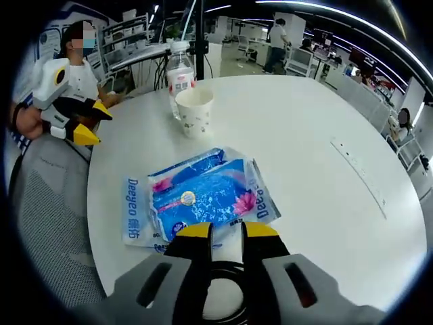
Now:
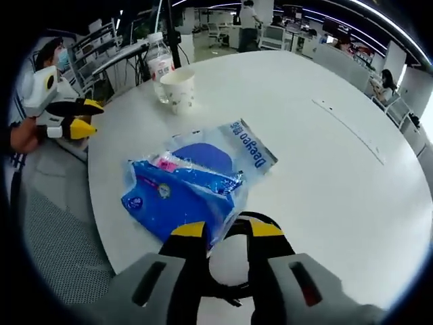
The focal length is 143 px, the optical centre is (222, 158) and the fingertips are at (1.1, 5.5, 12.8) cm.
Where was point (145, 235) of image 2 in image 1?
[137, 255]
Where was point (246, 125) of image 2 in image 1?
[257, 168]
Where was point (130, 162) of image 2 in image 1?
[130, 182]
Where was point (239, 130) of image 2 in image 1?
[249, 173]
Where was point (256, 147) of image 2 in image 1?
[262, 198]
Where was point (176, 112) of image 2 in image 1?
[188, 134]
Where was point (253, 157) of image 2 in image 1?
[257, 206]
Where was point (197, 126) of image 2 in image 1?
[207, 156]
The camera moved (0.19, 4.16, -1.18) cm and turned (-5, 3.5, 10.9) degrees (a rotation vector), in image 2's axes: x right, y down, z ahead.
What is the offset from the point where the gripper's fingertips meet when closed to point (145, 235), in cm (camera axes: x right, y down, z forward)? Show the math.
In image 1: (137, 255)
Lens distortion: too large to triangulate
Estimated depth ≈ 15.0 cm
Right of the camera ≈ -10.4 cm
Down from the camera ≈ 10.3 cm
Offset = (right, down, depth) - fingertips = (-10.4, 10.3, 15.0) - (1.1, 5.5, 12.8) = (-11.5, 4.8, 2.2) cm
Between the fingers? no
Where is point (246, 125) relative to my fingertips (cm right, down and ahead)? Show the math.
In image 1: (257, 168)
Lens distortion: small
Without the rotation = (257, 168) rotated by (5, -3.5, -10.9) degrees = (248, 150)
Disparity in y = 150 - 125 = 25 px
Pixels from centre = 150 - 158 = -8 px
Depth = (focal length · move down - pixels from centre · move ahead) / disparity = (143 · 4.16 - (-8) · (-1.18)) / 25 = (594.88 - 9.44) / 25 = 585.44 / 25 = 23.4 cm
Right of the camera = (x - centre x) · depth / focal length = (246 - 222) · 23.4 / 143 = 3.9 cm
Down from the camera = (y - centre y) · depth / focal length = (125 - 158) · 23.4 / 143 = -5.4 cm
Offset = (right, down, depth) - fingertips = (3.9, -5.4, 23.4) - (1.1, 5.5, 12.8) = (2.8, -10.9, 10.6) cm
Between the fingers? no
